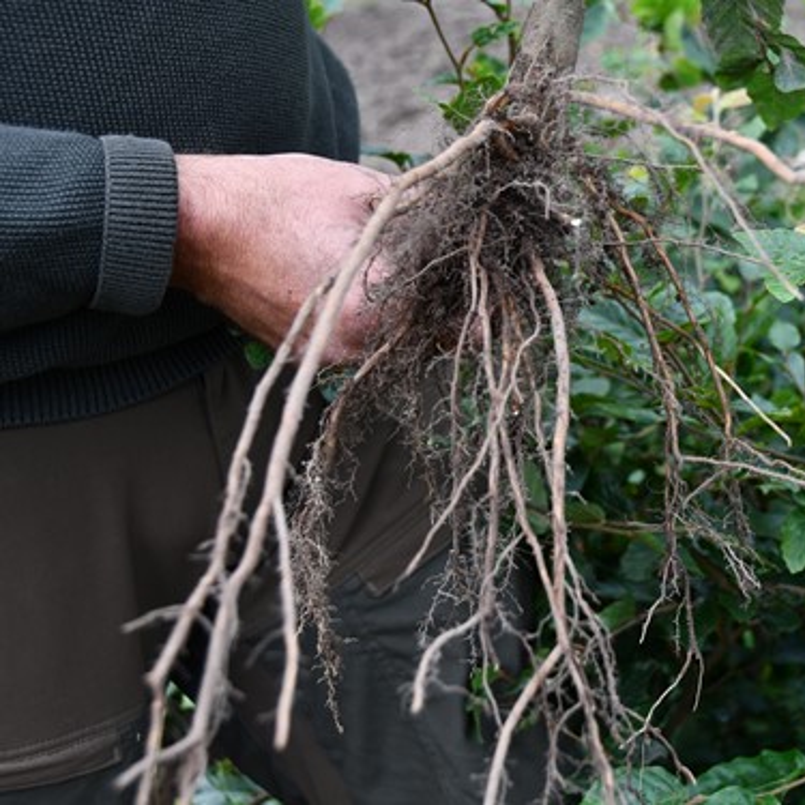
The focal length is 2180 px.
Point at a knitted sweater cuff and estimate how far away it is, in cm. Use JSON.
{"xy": [136, 226], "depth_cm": 118.5}
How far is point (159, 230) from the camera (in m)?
1.19
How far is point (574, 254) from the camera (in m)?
1.22
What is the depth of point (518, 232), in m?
1.21
